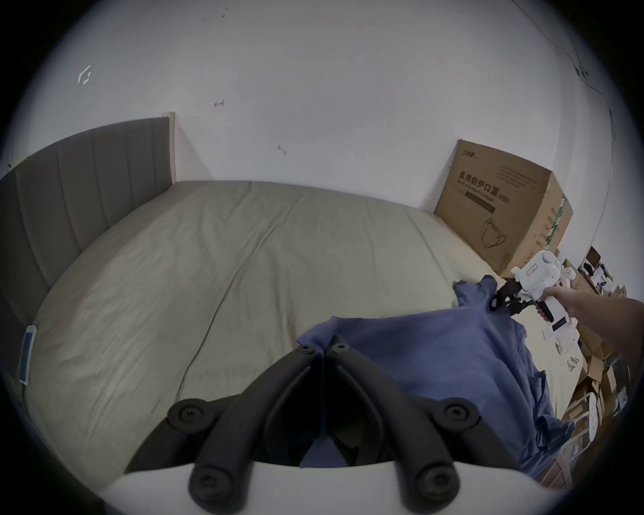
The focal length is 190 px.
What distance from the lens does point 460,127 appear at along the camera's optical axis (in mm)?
724

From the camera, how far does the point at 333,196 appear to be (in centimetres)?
82.1

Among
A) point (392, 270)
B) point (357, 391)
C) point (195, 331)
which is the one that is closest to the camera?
point (357, 391)

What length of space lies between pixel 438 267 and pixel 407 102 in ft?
2.677

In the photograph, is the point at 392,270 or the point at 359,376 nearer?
the point at 359,376

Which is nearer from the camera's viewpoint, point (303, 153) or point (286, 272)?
point (286, 272)

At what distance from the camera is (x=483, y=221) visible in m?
0.675

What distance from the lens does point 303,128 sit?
74.1 cm

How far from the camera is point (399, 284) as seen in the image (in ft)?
1.302

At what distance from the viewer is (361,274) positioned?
0.404 m

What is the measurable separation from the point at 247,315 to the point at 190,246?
246mm

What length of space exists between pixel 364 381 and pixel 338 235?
1.572 ft

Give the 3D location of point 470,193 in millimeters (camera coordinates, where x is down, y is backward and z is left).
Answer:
(-332, -750, -760)

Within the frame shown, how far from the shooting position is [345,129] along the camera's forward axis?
75.6cm

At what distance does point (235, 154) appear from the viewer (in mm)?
771

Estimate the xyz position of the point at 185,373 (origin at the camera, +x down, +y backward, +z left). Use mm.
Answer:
(148, -173, 175)

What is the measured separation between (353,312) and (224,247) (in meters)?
0.309

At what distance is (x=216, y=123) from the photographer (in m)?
0.664

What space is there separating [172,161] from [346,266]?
101.7 cm

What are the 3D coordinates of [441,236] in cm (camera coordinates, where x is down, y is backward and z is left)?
(-9.4, -71.6, -51.5)

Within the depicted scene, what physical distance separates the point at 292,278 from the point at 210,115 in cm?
90.0

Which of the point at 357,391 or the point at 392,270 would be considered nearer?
the point at 357,391

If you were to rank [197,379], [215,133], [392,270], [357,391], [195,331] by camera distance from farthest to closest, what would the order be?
[215,133]
[392,270]
[195,331]
[197,379]
[357,391]
